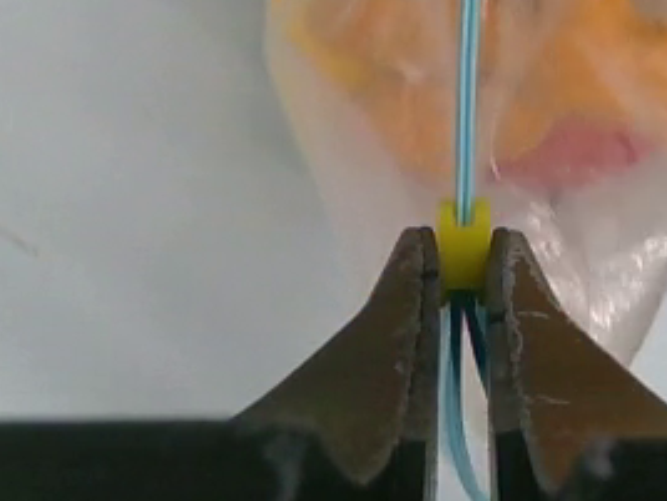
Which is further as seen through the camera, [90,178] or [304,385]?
[90,178]

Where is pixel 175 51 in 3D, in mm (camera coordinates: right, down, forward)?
(-61, -79, 386)

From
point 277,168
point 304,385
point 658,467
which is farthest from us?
point 277,168

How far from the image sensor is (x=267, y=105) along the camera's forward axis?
0.380 m

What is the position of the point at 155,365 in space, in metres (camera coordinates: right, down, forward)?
(-0.069, 0.044, 0.409)

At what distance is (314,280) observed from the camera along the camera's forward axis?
0.388 meters

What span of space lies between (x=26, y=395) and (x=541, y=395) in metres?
0.368

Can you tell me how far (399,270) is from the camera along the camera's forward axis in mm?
127

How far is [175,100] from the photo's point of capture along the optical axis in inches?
15.30

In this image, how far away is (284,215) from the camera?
38.6cm

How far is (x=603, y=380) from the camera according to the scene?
0.292ft

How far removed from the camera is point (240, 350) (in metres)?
0.399

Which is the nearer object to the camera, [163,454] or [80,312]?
[163,454]

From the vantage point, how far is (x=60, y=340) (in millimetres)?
416

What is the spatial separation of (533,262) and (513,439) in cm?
5.7

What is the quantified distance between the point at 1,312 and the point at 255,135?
12.9 centimetres

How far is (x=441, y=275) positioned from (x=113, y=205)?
29.1cm

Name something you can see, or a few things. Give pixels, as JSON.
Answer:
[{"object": "yellow slider", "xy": [464, 245]}]
